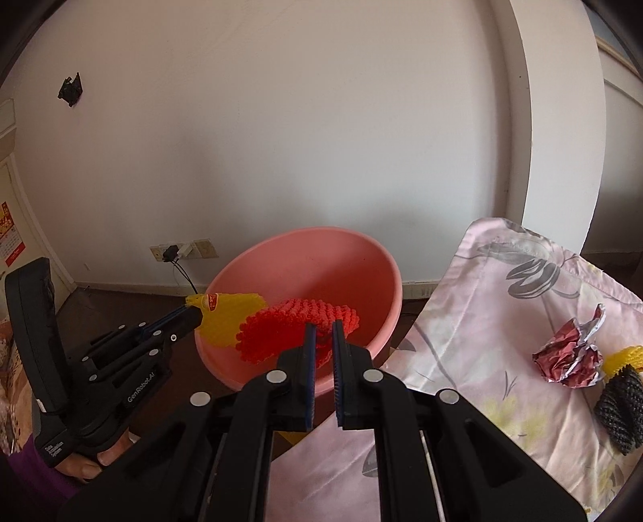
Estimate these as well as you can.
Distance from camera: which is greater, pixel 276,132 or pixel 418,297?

pixel 418,297

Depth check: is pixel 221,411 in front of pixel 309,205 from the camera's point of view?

yep

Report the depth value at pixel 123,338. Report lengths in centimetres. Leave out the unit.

14.8

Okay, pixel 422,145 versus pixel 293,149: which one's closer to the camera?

pixel 422,145

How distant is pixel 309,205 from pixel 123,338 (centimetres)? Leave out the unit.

60.2

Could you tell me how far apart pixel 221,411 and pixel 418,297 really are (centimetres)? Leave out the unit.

87.2

